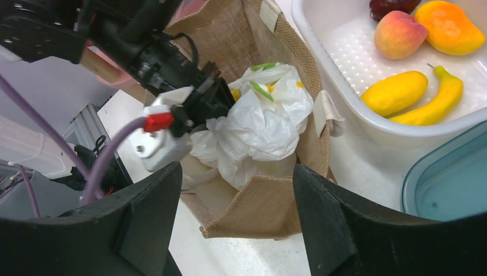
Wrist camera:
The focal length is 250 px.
Suppose the peach gets flicked horizontally so it leaves the picture as soon as possible. Does it go left or right?
=> right
If air were blown at the peach from the outside inward toward the photo's middle, which way would the peach be pushed, right or left?
=> left
